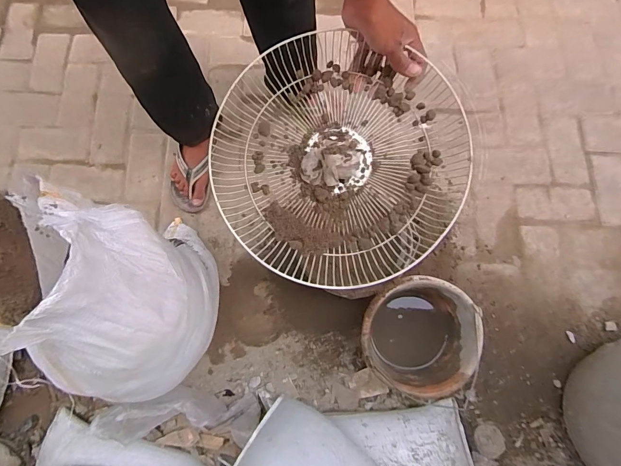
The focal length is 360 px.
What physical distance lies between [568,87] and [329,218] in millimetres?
942

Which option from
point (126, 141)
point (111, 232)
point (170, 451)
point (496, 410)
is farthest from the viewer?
point (126, 141)

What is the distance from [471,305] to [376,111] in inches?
18.40

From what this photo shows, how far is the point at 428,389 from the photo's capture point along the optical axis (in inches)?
29.48

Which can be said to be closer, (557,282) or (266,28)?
(266,28)

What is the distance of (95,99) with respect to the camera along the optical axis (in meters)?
1.004

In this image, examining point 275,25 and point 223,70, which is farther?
point 223,70

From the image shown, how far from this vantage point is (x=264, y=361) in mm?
891

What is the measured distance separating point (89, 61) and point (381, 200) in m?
0.994

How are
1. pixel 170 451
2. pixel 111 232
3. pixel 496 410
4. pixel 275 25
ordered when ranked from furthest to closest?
pixel 496 410 > pixel 170 451 > pixel 275 25 > pixel 111 232

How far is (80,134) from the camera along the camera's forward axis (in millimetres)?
987

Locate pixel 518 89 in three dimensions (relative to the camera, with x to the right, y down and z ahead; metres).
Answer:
(0.576, -0.404, 1.012)

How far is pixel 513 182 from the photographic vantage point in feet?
3.188

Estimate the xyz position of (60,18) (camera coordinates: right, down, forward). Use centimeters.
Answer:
(-75.9, -65.1, 104.1)

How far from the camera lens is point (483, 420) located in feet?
2.824

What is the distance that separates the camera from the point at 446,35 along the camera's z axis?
109.2 cm

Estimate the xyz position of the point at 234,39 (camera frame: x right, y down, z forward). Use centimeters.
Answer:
(-22.9, -58.1, 104.8)

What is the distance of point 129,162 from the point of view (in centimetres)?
97.8

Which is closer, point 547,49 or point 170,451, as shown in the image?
point 170,451

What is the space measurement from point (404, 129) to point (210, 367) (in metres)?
0.700

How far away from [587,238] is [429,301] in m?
0.451

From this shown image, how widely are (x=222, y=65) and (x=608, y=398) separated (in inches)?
45.99

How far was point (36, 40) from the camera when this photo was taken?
3.360 feet
